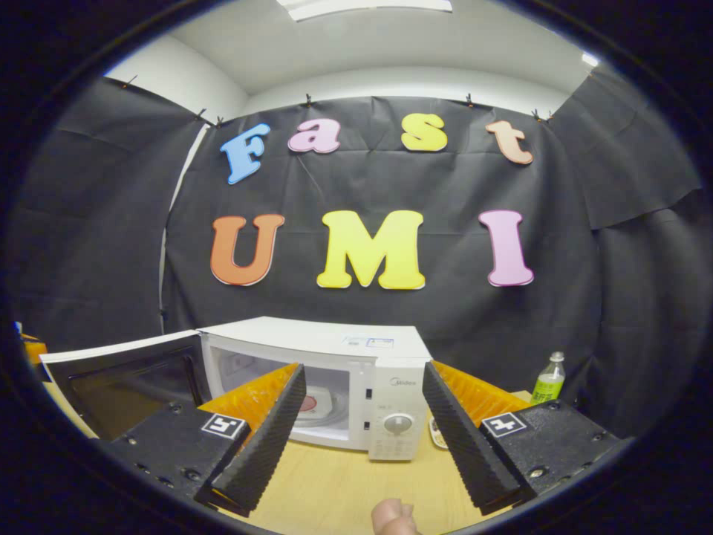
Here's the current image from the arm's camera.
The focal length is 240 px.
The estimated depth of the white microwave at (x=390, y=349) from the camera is 33.8 cm.
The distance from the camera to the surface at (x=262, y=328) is 46.5 cm.
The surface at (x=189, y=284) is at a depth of 70.7 cm.
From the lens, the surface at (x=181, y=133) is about 72.4 cm away.
